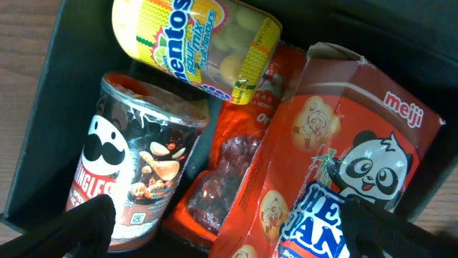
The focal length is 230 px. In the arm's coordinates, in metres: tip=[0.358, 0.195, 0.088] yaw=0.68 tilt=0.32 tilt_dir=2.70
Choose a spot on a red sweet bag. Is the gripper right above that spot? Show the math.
Red sweet bag: at (230, 161)
Spot straight below the gripper: (240, 169)
Gap right in the picture: about -0.007 m
Gap up in the picture: about 0.004 m
Picture right, in the arm's axes = (cos(yaw), sin(yaw)) = (cos(0.68), sin(0.68)) = (0.778, 0.629)
Picture up, in the arm's axes = (-sin(yaw), cos(yaw)) = (-0.629, 0.778)
Move = gap right * picture right + gap up * picture up = -0.007 * (0.778, 0.629) + 0.004 * (-0.629, 0.778) = (-0.008, -0.001) m
Goal = tip + move = (0.358, 0.195) + (-0.008, -0.001) = (0.350, 0.194) m
Distance to move = sqrt((-0.008)^2 + (-0.001)^2) = 0.008 m
Lined up (within 0.02 m)? 0.008 < 0.02, so yes
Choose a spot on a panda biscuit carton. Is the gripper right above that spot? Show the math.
Panda biscuit carton: at (353, 129)
Spot straight below the gripper: (240, 169)
Gap right in the picture: about 0.053 m
Gap up in the picture: about 0.034 m
Picture right, in the arm's axes = (cos(yaw), sin(yaw)) = (cos(0.68), sin(0.68)) = (0.778, 0.629)
Picture up, in the arm's axes = (-sin(yaw), cos(yaw)) = (-0.629, 0.778)
Move = gap right * picture right + gap up * picture up = 0.053 * (0.778, 0.629) + 0.034 * (-0.629, 0.778) = (0.020, 0.060) m
Goal = tip + move = (0.358, 0.195) + (0.020, 0.060) = (0.378, 0.255) m
Distance to move = sqrt(0.020^2 + 0.060^2) = 0.063 m
Lined up (within 0.02 m)? 0.063 >= 0.02, so no
